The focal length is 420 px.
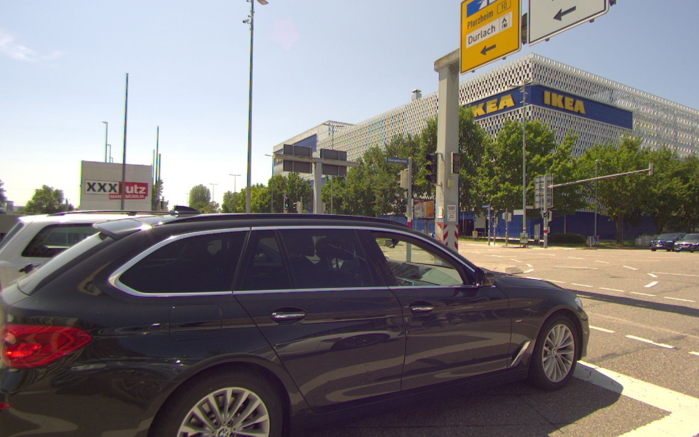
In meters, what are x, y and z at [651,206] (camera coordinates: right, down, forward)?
(43.08, -1.73, 59.85)

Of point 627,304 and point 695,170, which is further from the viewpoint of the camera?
point 695,170

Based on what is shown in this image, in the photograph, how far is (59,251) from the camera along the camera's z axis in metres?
2.24

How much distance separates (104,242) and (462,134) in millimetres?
64343

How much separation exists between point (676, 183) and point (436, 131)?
178 ft

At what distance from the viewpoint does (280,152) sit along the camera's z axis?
27.0 meters

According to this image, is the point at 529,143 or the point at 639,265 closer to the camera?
the point at 639,265

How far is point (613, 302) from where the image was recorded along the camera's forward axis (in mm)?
7514

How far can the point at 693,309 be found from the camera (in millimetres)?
7012

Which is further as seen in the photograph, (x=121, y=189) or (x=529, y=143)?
(x=529, y=143)

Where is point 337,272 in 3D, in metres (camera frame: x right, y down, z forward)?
(-0.12, 0.51, 4.08)

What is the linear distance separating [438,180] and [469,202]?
178 feet

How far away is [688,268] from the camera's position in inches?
541

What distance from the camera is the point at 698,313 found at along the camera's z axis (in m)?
6.75

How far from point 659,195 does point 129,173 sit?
63398 millimetres

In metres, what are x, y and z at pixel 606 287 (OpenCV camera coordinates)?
(5.71, 1.46, 9.31)

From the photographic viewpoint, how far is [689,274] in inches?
478

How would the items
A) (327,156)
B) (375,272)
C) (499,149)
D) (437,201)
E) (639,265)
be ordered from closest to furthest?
(375,272) → (437,201) → (639,265) → (327,156) → (499,149)

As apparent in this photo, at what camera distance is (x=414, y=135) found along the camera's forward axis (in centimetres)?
7581

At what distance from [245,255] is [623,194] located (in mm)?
60793

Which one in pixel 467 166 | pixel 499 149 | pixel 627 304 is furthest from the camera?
pixel 467 166

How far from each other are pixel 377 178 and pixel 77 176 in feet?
160

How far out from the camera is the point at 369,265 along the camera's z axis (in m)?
4.46
